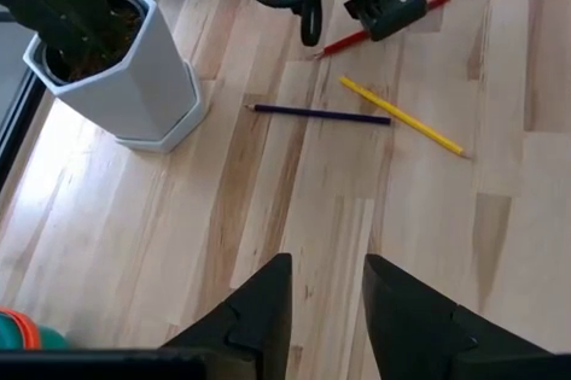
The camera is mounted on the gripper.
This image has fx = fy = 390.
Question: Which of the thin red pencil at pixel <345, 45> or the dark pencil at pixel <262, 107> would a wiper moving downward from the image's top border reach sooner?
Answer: The thin red pencil

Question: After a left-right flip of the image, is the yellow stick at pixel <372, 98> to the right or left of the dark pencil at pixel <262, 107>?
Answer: Left

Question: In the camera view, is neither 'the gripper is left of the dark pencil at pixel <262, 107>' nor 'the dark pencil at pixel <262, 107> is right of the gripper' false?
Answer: No

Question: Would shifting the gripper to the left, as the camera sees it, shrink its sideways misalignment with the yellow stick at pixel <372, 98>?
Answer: No

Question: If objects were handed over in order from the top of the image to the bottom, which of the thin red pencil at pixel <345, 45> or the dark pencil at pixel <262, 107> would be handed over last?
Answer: The dark pencil

